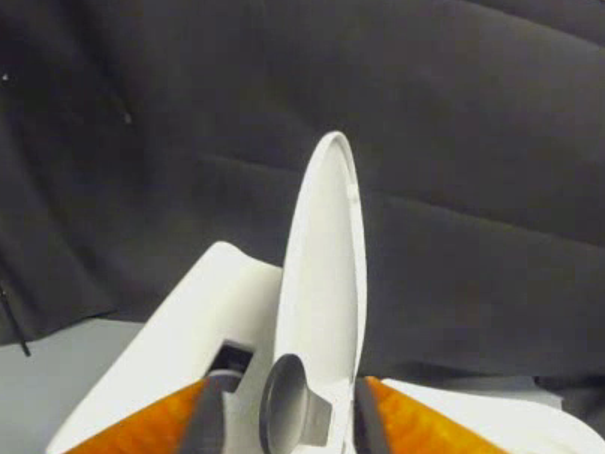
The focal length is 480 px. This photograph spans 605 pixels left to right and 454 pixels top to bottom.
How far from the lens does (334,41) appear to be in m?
0.784

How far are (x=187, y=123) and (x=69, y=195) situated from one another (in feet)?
1.412

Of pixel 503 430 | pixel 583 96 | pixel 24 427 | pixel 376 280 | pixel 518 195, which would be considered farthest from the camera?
pixel 24 427

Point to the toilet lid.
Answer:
(325, 292)

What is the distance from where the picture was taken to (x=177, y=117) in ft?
3.056

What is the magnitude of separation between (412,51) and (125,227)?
81.6 centimetres

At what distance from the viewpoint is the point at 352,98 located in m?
0.842

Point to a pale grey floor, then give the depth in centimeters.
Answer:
[3,396], 130.0 centimeters

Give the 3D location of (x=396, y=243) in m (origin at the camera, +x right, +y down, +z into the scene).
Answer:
(0.197, 0.042, 1.008)

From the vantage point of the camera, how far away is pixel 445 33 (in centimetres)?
73.7

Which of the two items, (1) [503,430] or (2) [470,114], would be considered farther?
(2) [470,114]

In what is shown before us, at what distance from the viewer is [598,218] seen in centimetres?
87.0

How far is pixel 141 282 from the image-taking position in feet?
4.131

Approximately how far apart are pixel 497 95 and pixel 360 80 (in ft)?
0.828

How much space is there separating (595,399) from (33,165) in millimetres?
1865

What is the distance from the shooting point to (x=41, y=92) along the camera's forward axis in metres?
0.941

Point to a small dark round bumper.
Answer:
[288, 405]

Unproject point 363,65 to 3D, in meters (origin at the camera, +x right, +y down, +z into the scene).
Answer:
(0.108, -0.325, 0.802)

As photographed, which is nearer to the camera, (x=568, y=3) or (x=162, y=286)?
(x=568, y=3)

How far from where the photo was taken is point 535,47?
0.712 meters
